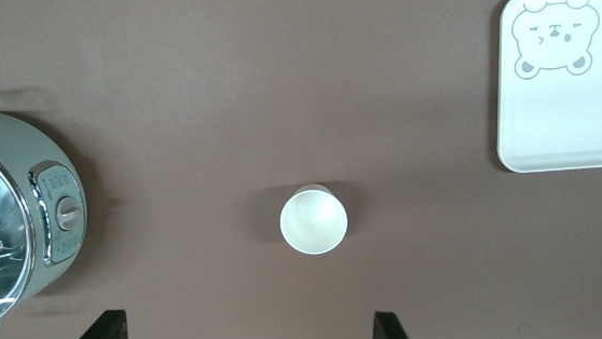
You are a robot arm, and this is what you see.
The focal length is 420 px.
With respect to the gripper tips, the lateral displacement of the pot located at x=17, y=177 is 11 inches left.
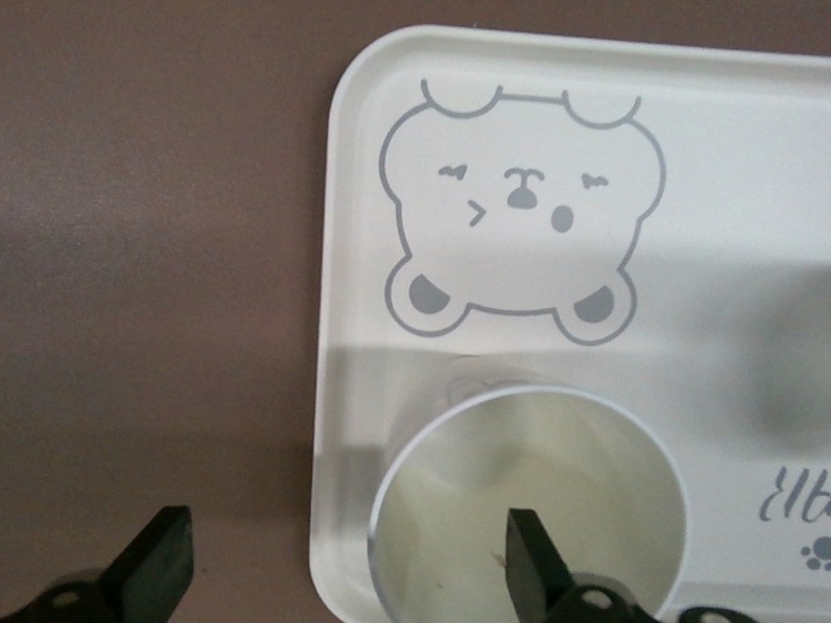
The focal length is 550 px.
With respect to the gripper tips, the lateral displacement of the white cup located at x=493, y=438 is 2 inches right.
